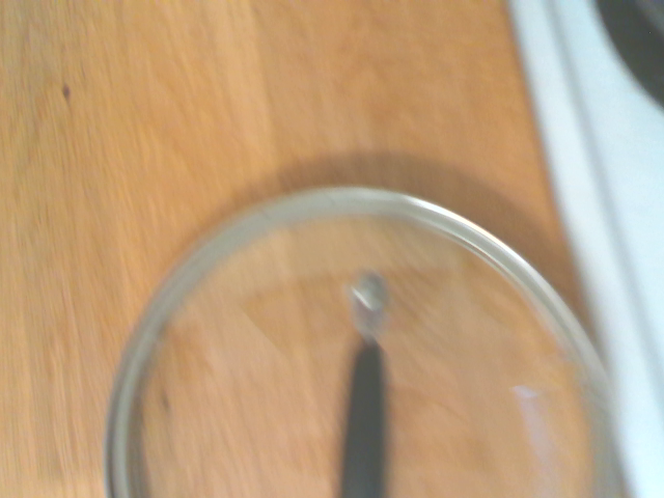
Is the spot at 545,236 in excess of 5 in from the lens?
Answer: Yes
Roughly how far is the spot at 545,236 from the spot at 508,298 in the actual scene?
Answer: 1.1 in
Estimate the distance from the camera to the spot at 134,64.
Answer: 10.0 in
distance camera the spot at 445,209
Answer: 9.2 in
